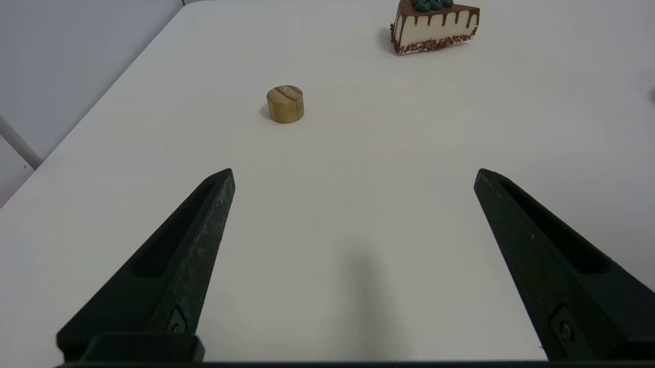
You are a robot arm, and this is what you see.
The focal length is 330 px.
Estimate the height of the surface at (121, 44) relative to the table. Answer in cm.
2.4
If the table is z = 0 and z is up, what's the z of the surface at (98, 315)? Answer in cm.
10.8
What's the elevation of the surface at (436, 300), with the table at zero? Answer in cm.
0.0
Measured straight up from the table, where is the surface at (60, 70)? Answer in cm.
4.4
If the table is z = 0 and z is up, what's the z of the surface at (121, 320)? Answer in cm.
10.8
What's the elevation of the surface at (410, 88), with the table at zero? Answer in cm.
0.0
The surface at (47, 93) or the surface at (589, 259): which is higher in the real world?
surface at (589, 259)
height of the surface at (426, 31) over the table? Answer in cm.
2.3
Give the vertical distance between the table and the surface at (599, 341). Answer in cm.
9.8
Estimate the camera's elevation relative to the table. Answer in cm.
17.0
